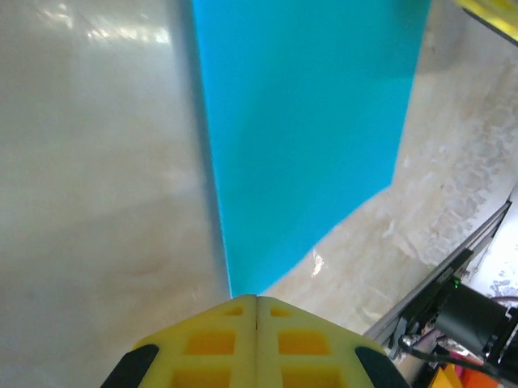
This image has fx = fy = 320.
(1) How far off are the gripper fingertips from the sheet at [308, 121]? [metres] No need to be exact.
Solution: 0.06
